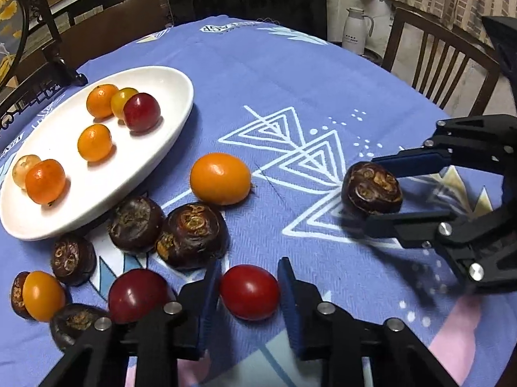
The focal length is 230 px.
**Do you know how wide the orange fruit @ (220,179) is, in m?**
0.040 metres

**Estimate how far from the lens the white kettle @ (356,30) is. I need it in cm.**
91.3 centimetres

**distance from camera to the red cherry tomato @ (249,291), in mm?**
106 millimetres

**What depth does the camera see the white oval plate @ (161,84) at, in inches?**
9.4 inches

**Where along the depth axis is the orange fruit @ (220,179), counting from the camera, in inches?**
5.6 inches

